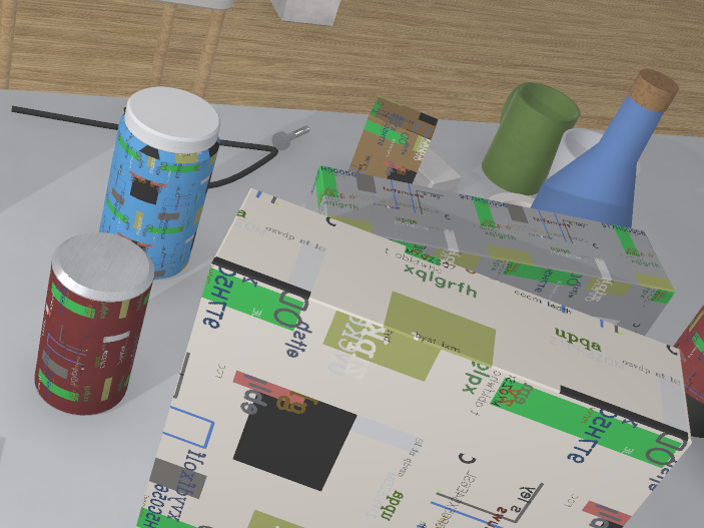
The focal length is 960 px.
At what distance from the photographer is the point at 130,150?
0.727m

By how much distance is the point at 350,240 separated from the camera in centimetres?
40.9

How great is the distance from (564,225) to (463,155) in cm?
58.8

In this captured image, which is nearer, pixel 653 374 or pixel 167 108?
pixel 653 374

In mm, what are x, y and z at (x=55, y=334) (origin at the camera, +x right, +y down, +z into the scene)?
(-196, 46, 635)

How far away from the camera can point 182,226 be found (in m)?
0.775

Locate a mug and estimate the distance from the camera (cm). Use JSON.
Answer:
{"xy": [529, 137], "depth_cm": 105.4}

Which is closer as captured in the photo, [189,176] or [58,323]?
[58,323]

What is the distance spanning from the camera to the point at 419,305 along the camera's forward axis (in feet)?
1.280

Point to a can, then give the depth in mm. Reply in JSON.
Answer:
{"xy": [92, 323], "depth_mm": 619}

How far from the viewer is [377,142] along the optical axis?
3.140ft

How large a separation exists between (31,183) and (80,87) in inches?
59.04

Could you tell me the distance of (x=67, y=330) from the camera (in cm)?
62.6

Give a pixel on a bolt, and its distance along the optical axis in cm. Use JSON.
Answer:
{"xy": [285, 138], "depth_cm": 100.6}

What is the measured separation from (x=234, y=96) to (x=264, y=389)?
6.944 feet

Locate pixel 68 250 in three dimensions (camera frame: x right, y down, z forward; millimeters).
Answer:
(-185, -9, 626)

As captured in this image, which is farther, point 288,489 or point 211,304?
point 288,489

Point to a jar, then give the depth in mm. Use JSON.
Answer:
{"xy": [161, 174], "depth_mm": 730}

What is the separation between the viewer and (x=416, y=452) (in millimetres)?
411

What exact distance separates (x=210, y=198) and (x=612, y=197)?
388 millimetres

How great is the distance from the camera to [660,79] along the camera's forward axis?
67.9 centimetres
